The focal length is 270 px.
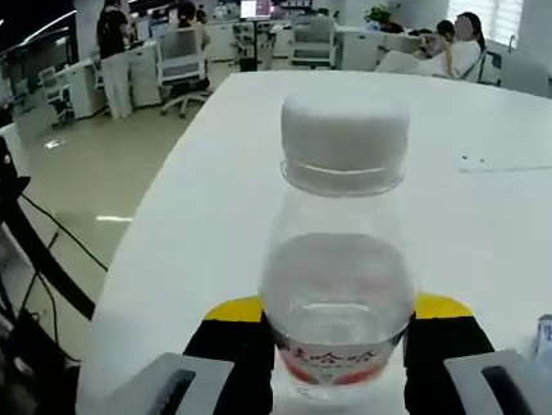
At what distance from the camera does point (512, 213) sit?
0.248 metres

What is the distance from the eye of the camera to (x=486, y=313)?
0.168 metres

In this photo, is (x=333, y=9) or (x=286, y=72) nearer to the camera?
(x=286, y=72)

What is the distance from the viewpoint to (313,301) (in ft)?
0.263

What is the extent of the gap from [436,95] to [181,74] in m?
2.444

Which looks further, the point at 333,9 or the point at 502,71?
the point at 333,9

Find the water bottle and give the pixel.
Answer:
[338, 256]

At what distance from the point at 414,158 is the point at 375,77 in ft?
1.635

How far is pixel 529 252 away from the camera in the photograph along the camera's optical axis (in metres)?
0.198

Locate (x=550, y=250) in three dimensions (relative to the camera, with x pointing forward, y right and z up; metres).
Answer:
(0.190, 0.308, -0.065)

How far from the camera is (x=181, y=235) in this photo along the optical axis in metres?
0.281

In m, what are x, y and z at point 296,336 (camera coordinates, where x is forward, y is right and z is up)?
(0.085, 0.005, -0.044)

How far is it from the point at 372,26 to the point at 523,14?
200.1cm

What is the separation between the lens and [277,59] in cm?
298.8

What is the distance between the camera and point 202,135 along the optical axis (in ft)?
1.513

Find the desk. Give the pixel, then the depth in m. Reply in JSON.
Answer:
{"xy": [521, 215], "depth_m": 0.241}

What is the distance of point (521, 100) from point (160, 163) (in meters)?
2.269

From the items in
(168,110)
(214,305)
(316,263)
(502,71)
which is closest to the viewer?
(316,263)

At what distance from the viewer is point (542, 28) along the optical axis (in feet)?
4.187
